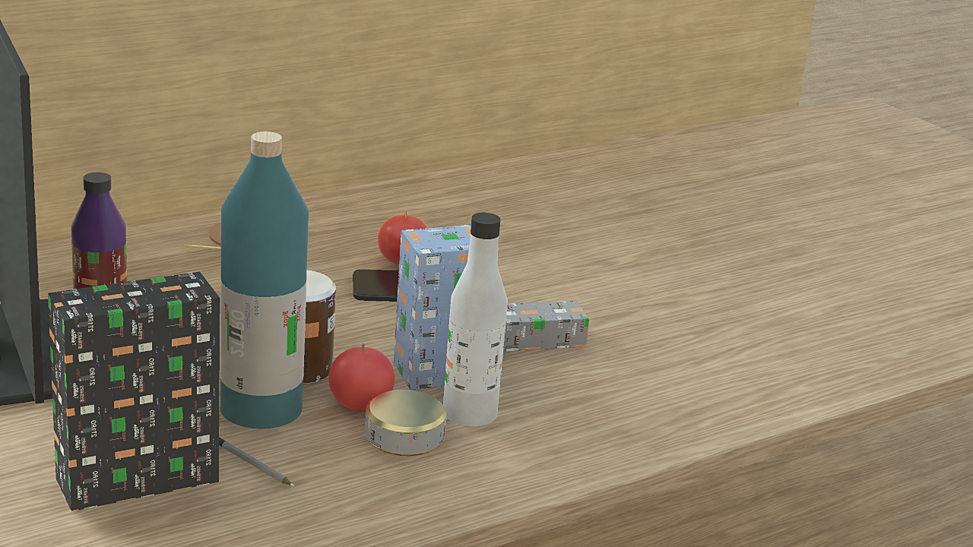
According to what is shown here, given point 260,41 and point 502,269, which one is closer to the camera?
point 502,269

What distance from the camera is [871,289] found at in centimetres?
215.6

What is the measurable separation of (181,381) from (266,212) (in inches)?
7.49

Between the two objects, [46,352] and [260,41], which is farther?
[260,41]

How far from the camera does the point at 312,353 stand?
1.799m

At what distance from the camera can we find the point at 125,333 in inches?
59.55

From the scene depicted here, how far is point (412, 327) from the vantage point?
179.8cm

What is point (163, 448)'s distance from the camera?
1.585 meters

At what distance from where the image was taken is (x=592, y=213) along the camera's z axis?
7.597 feet

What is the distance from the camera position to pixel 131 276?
2028 mm

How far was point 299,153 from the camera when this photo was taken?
2475 mm

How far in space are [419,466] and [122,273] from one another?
427 mm

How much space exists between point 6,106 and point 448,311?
523mm

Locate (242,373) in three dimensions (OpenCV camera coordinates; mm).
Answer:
(-252, 103, 1703)

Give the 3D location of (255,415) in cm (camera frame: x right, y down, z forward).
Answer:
(-24.1, 14.8, 172.2)

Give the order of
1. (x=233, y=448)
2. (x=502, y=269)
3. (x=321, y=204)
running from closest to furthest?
(x=233, y=448)
(x=502, y=269)
(x=321, y=204)

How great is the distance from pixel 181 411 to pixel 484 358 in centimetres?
33.2
